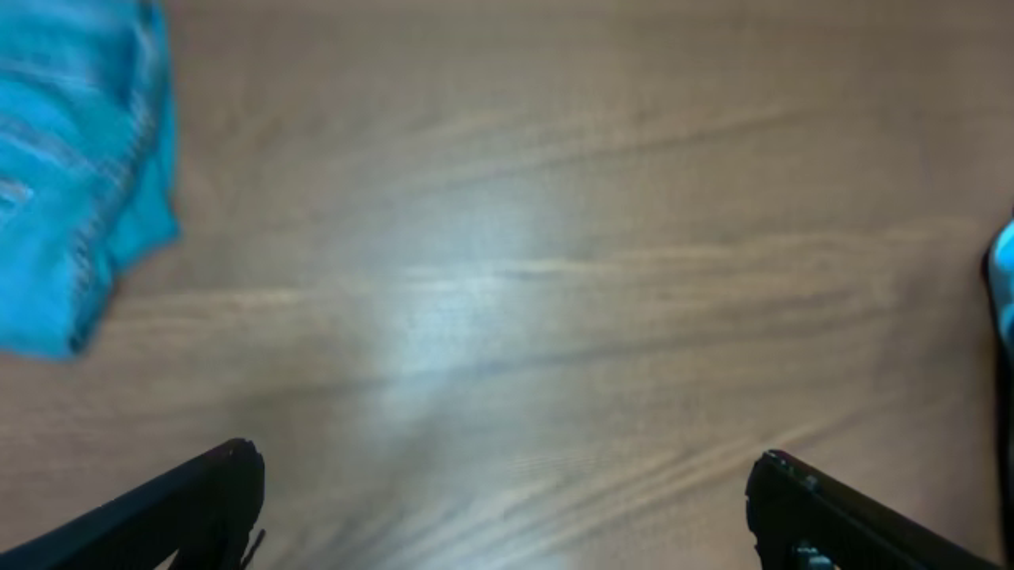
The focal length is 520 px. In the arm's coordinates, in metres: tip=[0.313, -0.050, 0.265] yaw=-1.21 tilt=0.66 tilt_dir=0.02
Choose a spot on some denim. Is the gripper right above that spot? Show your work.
Denim: at (86, 89)
Where the gripper would land: (405, 395)
Error right in the picture ≈ -0.186 m
Error up in the picture ≈ 0.169 m
Picture right, in the arm's axes = (cos(yaw), sin(yaw)) = (cos(-1.21), sin(-1.21)) = (0.353, -0.936)
Picture up, in the arm's axes = (-sin(yaw), cos(yaw)) = (0.936, 0.353)
Move = error right * picture right + error up * picture up = -0.186 * (0.353, -0.936) + 0.169 * (0.936, 0.353) = (0.093, 0.234) m
Goal = tip + move = (0.313, -0.050) + (0.093, 0.234) = (0.406, 0.184) m
Distance to move = sqrt(0.093^2 + 0.234^2) = 0.252 m
Lined up (within 0.02 m)? 0.252 >= 0.02, so no
